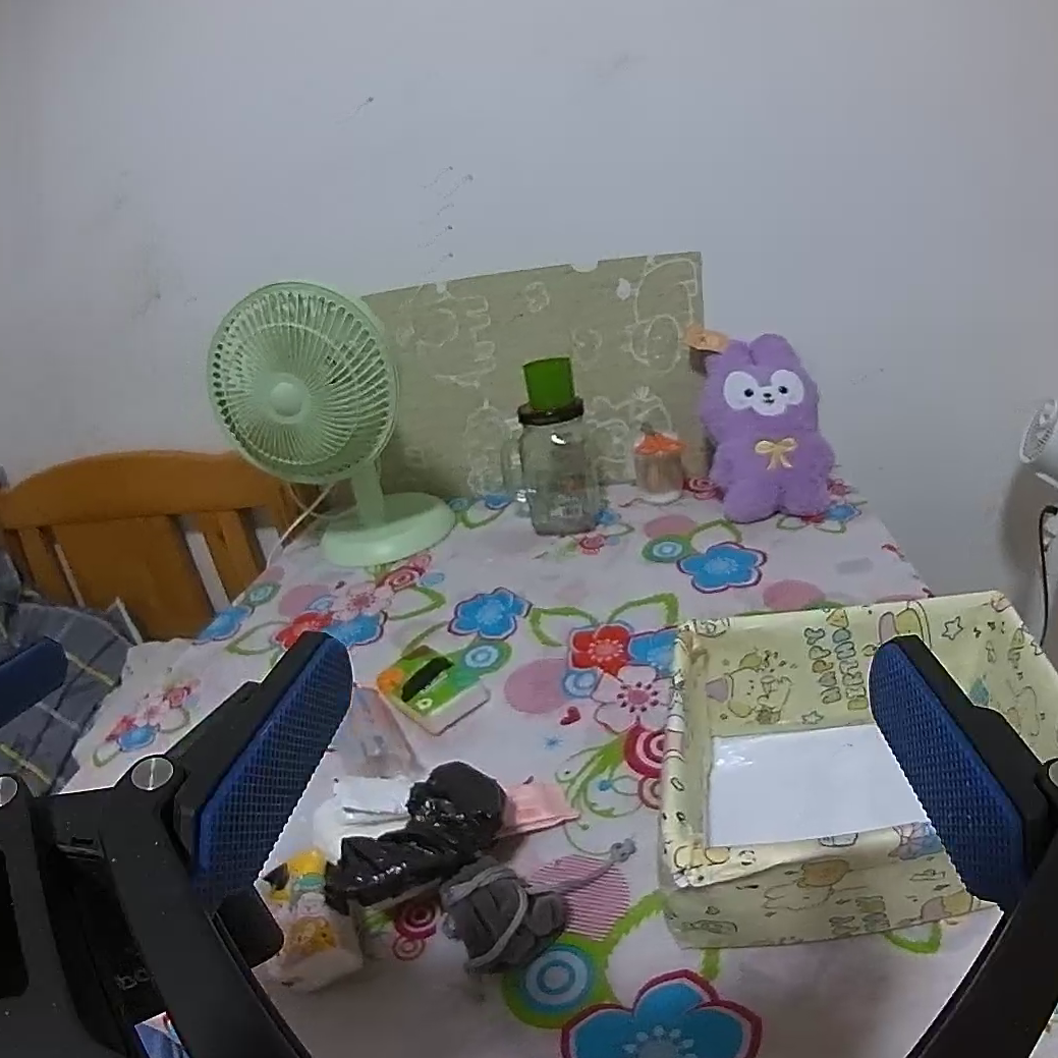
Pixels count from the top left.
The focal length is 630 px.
In the photo, does the green desk fan lie right or left of the pale yellow fabric box at (764, 670)? -> left
What is the camera-frame offset (left/right, up/down, forward/back) of the green desk fan at (299, 367) relative to the purple plush rabbit at (758, 408)? Report lengths in inches. -> left by 18.0; up by 1.3; back by 4.6
What depth direction, closer to the camera or farther from it, takes the pale yellow fabric box at (764, 670) to the purple plush rabbit? -> farther
